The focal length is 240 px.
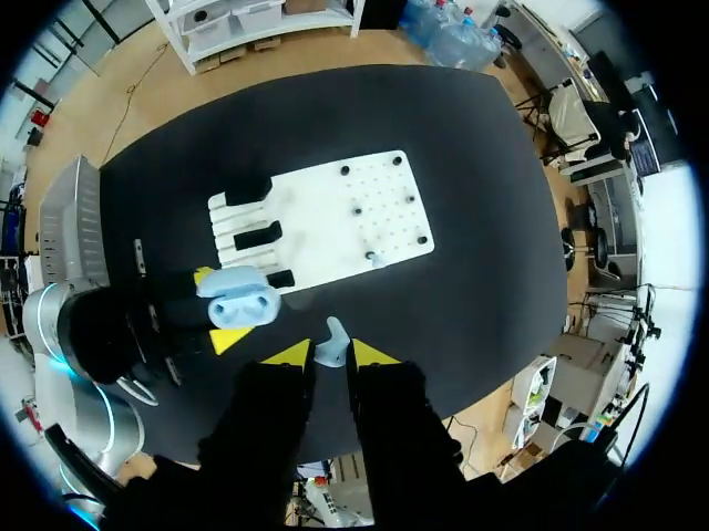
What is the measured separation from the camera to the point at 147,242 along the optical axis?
28.1cm

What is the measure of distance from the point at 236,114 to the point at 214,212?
0.169 meters

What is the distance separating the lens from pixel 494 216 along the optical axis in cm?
34.2

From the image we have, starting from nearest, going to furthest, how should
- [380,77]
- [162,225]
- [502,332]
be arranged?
1. [162,225]
2. [380,77]
3. [502,332]

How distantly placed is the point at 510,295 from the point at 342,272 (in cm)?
31.6

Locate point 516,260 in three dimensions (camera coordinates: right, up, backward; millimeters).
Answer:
(330, -4, -348)

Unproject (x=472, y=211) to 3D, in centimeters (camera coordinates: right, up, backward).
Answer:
(21.7, 7.6, -33.7)

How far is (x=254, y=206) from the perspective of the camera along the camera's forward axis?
295 mm

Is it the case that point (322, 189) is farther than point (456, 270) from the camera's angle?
No

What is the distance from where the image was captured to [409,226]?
1.044 ft

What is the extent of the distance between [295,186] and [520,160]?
1.493 feet

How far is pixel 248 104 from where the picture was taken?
11.80 inches

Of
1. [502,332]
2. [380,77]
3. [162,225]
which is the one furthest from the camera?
[502,332]

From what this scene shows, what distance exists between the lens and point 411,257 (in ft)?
1.046

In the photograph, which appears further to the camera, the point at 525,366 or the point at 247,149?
the point at 525,366

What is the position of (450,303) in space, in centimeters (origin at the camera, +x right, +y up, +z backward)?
(17.1, -7.1, -33.2)

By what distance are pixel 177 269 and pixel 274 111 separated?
0.929 ft

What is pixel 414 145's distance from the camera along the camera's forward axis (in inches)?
12.85

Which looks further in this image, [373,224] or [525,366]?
[525,366]

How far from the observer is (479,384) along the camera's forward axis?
0.341m

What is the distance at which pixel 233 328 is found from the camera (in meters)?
0.144

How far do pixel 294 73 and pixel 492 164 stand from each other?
1.274 meters

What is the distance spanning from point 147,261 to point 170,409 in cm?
27.8
